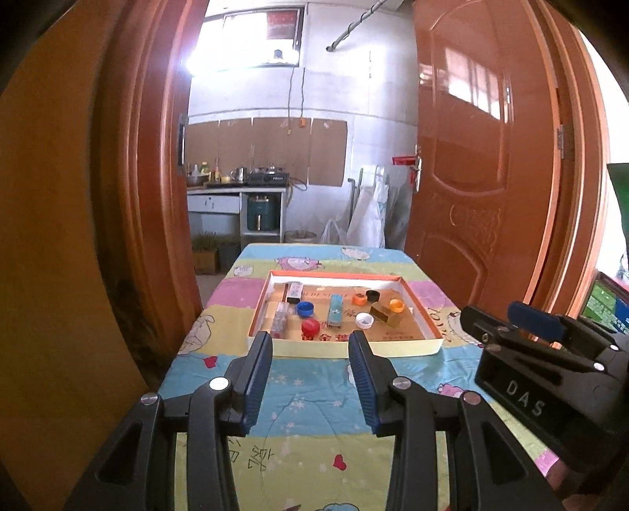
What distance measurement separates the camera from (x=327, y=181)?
2.19 m

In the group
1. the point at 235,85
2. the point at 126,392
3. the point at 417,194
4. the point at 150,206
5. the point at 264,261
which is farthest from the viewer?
the point at 235,85

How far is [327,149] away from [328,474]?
2.34 metres

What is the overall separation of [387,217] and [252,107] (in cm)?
163.4

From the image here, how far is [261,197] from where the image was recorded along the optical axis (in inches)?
72.98

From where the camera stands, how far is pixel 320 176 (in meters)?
2.16

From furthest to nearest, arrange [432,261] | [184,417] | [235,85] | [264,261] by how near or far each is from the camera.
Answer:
1. [235,85]
2. [432,261]
3. [264,261]
4. [184,417]

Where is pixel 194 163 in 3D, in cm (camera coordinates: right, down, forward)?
(-118.1, -111.3, 203.1)

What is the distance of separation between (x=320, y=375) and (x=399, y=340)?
15.4 centimetres

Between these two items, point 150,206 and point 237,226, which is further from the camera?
point 237,226

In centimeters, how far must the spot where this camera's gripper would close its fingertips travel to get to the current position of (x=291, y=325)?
27.7

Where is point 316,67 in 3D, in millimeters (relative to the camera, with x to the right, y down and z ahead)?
(44, -2008, 1701)

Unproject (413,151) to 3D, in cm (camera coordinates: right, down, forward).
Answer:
(103.9, -126.2, 207.8)

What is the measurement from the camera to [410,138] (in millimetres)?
2021

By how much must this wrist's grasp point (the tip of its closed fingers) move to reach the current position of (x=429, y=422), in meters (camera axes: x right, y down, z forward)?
(0.036, 0.010, -0.074)

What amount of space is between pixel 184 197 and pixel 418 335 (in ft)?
1.51

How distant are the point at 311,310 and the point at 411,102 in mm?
2542

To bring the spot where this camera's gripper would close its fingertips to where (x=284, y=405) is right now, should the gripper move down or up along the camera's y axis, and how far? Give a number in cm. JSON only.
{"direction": "down", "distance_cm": 12.2}

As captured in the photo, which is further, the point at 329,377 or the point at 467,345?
the point at 467,345

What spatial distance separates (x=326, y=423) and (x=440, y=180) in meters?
1.03

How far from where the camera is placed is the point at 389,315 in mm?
411

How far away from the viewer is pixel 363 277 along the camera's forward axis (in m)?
0.53

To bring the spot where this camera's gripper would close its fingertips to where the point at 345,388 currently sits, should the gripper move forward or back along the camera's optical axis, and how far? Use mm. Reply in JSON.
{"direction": "forward", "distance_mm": 155}

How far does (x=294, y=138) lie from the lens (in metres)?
2.00

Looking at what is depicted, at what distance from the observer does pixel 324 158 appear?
209.9cm

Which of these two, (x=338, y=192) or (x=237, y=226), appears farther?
(x=338, y=192)

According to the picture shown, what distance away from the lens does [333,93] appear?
5.993 ft
